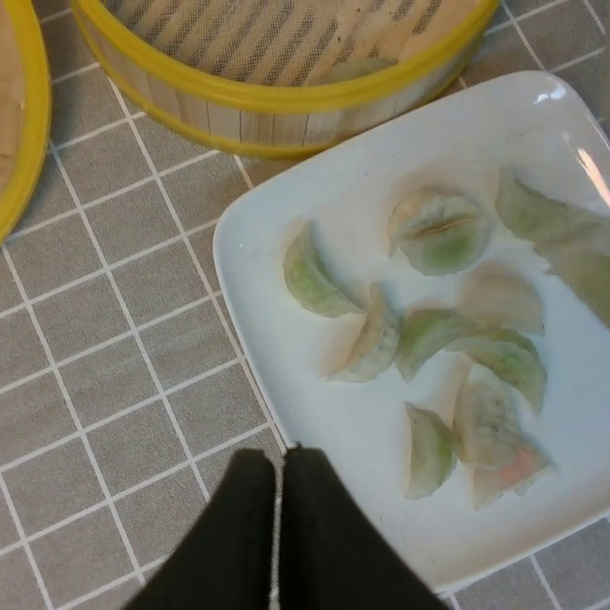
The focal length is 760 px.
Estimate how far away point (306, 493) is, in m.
0.10
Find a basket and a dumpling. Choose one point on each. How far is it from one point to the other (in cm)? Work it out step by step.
Basket: at (254, 96), depth ≈ 37.9 cm
Dumpling: at (307, 278), depth ≈ 40.4 cm
Offset across the image ≈ 9.3 cm
Depth offset = 40.4 - 37.9 = 2.5 cm
Distance = sqrt(offset across the image^2 + depth offset^2) = sqrt(9.3^2 + 2.5^2) = 9.6 cm
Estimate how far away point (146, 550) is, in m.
0.40
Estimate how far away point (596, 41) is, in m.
0.47
